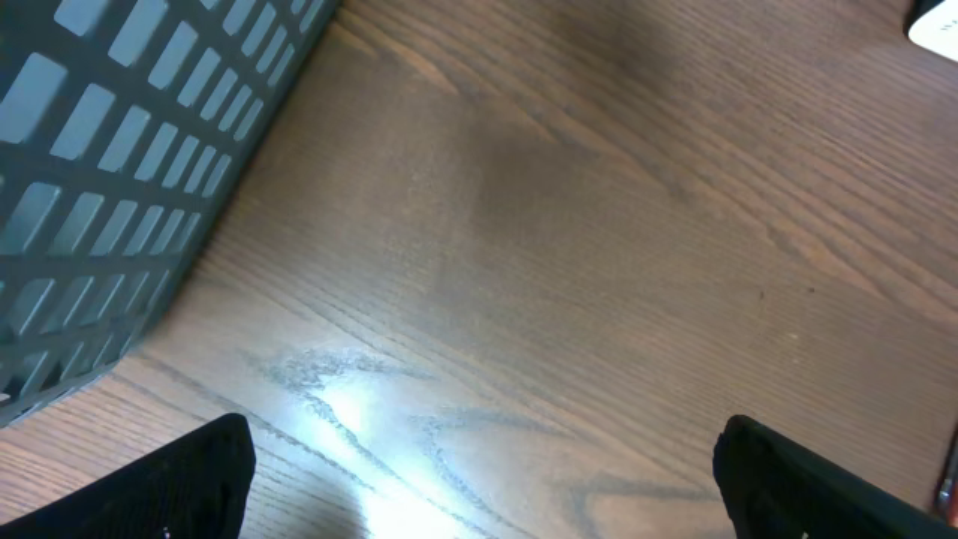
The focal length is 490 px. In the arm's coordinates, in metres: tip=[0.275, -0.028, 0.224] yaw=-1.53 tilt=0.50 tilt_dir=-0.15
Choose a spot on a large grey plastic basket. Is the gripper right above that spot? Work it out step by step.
Large grey plastic basket: at (144, 81)
Going straight down, the gripper lands at: (445, 331)
Gap right in the picture ≈ -0.115 m
Gap up in the picture ≈ 0.105 m
Picture right, in the arm's axes = (cos(yaw), sin(yaw)) = (cos(-1.53), sin(-1.53)) = (0.041, -0.999)
Picture up, in the arm's axes = (-sin(yaw), cos(yaw)) = (0.999, 0.041)
Move = gap right · picture right + gap up · picture up = -0.115 · (0.041, -0.999) + 0.105 · (0.999, 0.041) = (0.100, 0.119) m
Target = tip + move = (0.275, -0.028) + (0.100, 0.119) = (0.375, 0.091) m
Length of the move = √(0.100² + 0.119²) = 0.155 m
Lined up (within 0.02 m)? 0.155 ≥ 0.02, so no
